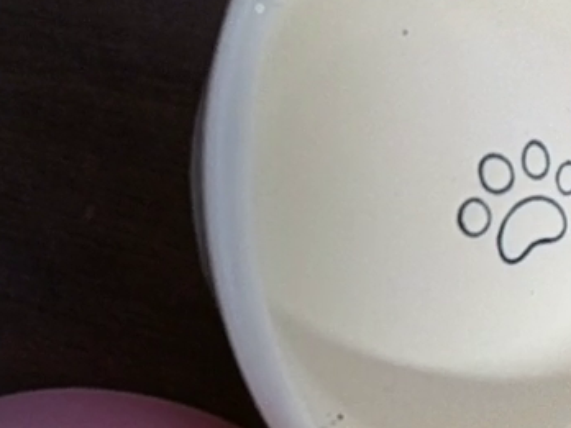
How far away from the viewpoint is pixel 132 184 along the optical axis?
0.10m

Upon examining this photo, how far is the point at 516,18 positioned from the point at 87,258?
0.307 feet

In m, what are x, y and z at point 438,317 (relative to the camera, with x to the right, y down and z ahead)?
(0.029, 0.019, 0.098)

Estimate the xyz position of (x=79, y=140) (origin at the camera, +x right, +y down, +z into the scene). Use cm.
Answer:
(-3.6, -1.4, 9.2)

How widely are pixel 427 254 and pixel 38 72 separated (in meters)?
0.08

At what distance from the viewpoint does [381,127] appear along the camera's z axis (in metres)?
0.09

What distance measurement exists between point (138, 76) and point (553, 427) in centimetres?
10.8

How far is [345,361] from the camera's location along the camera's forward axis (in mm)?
93

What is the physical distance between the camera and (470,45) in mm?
98

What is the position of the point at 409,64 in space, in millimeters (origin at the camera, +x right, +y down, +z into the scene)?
(22, -27, 95)

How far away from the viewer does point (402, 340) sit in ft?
0.32

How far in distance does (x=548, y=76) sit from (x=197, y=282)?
80 millimetres

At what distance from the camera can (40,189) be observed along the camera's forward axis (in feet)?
0.30

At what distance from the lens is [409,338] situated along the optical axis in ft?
0.32

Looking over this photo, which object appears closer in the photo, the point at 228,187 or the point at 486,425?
the point at 228,187

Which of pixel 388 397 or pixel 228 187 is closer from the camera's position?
pixel 228 187

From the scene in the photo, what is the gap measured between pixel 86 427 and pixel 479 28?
98 mm

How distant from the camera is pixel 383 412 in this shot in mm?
94

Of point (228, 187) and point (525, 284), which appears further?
point (525, 284)

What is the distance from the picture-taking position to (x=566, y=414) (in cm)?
10.3

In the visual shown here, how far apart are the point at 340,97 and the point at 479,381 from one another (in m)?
0.06
